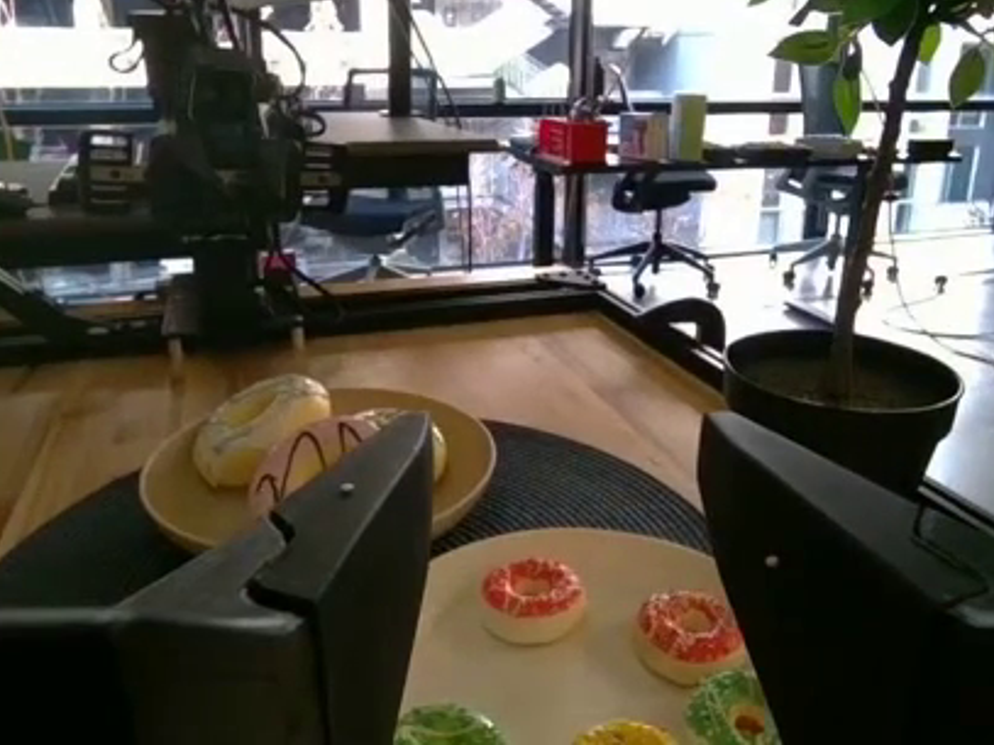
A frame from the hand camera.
Operator: The green-iced donut located at (726, 709), the plate located at (194, 511): which is nearer to the fingertips?
Robot: the green-iced donut
